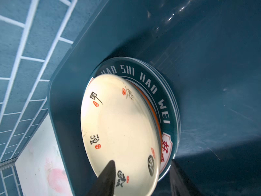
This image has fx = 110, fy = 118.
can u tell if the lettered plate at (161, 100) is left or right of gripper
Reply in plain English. Relative to my fingers, the lettered plate at (161, 100) is on my right.
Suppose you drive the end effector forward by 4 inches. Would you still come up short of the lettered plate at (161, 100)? No
